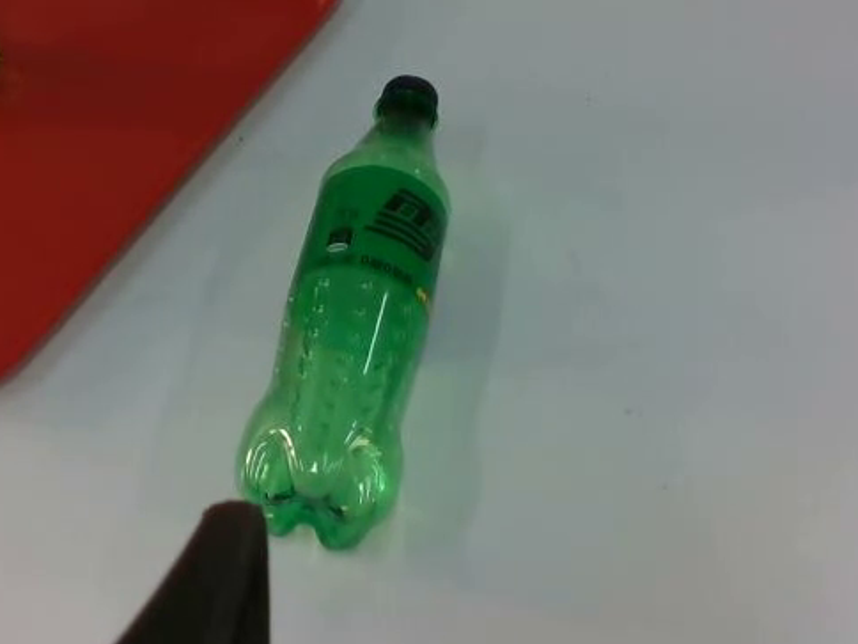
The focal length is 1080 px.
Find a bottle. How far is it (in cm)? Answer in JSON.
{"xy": [321, 444], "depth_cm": 40.2}
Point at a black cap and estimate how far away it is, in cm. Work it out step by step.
Position in the image: (408, 96)
Endpoints: (384, 93), (436, 104)
Size in the image = √((436 − 384)² + (104 − 93)²) = 53 px
Physical size ≈ 2.6 cm
Distance = focal length × physical size / size in the image = 1080 × 2.6 / 53 = 53.0 cm
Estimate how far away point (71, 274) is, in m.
0.52
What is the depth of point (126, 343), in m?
0.49
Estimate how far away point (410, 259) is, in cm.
44.7
